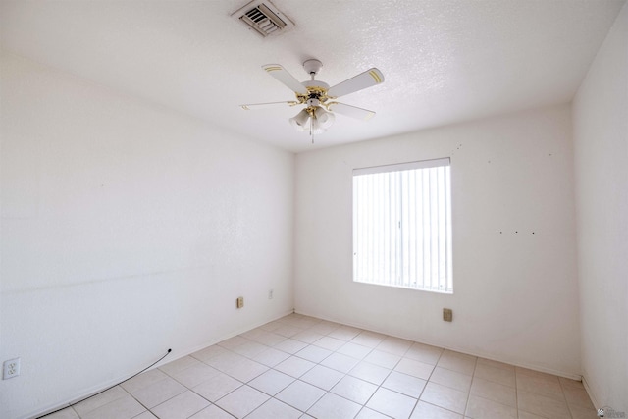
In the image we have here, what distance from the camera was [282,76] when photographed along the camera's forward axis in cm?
159

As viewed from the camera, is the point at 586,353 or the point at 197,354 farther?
the point at 197,354

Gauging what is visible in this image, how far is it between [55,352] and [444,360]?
3299 mm

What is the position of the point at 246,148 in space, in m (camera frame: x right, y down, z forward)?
(-0.87, -0.78, 3.54)

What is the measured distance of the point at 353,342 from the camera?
3148 mm

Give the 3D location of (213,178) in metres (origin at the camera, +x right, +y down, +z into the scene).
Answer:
(-1.15, -0.36, 3.14)

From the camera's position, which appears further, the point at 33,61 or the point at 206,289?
the point at 206,289

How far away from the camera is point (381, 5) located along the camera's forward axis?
4.60 ft

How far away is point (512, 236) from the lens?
107 inches

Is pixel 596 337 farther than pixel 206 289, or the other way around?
pixel 206 289

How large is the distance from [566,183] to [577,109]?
24.8 inches

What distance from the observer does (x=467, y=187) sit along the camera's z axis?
117 inches

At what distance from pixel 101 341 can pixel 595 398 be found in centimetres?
381

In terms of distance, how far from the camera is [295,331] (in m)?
3.47

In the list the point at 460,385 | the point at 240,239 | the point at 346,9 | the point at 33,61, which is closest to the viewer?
the point at 346,9

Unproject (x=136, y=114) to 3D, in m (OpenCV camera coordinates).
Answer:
(-1.61, -0.87, 2.50)

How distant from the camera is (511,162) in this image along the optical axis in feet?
8.99

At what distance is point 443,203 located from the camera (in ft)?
10.2

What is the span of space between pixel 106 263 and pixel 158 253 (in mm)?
422

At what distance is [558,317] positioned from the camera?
2.48 metres

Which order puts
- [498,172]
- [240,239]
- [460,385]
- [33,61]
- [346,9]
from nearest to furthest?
[346,9] < [33,61] < [460,385] < [498,172] < [240,239]

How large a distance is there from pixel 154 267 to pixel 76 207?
0.80 metres

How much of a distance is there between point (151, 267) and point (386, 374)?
237cm
